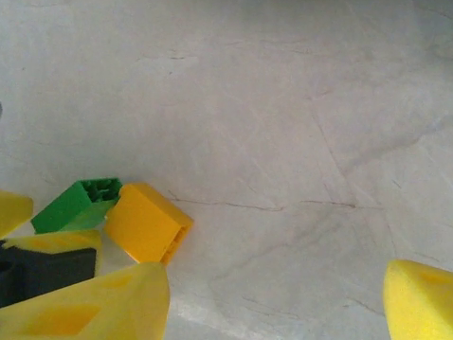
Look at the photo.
lateral offset of the yellow brick at 145,223 from the gripper fingers? Reply in plain English.
Roughly 6.7 cm to the left.

